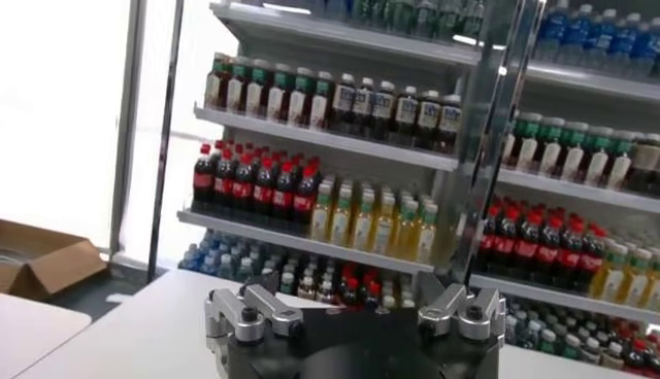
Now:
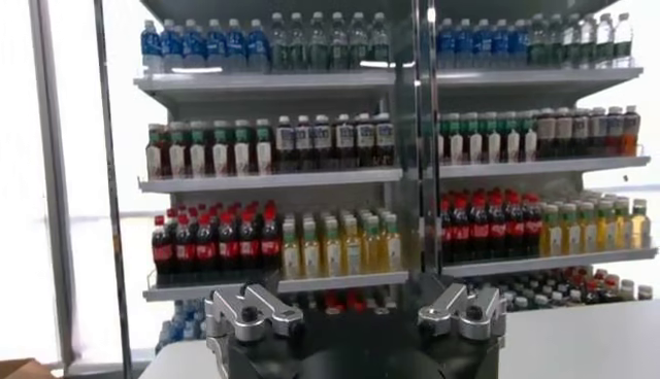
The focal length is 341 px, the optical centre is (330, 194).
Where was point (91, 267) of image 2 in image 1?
[145, 176]
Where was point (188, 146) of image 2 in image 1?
[246, 83]
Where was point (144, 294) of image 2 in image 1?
[178, 213]
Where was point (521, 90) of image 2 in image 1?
[630, 105]
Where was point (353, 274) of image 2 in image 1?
[376, 253]
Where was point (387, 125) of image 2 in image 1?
[455, 109]
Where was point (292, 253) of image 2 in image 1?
[321, 215]
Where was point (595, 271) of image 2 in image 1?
[649, 331]
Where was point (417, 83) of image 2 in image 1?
[501, 70]
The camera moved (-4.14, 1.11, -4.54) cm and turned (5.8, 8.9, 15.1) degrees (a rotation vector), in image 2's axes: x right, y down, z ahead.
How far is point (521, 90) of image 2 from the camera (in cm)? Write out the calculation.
In image 1: (630, 105)
Lens distortion: small
Without the rotation = (630, 105) rotated by (-5.8, -8.9, -15.1) degrees = (517, 90)
Disparity in x = 517 - 521 = -4 px, too small to triangulate
Depth ≈ 137.5 cm
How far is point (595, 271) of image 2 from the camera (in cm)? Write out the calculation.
In image 1: (649, 331)
Lens distortion: small
Without the rotation = (649, 331) rotated by (-5.8, -8.9, -15.1) degrees = (595, 277)
Disparity in y = 277 - 271 = 6 px, too small to triangulate
Depth ≈ 143.2 cm
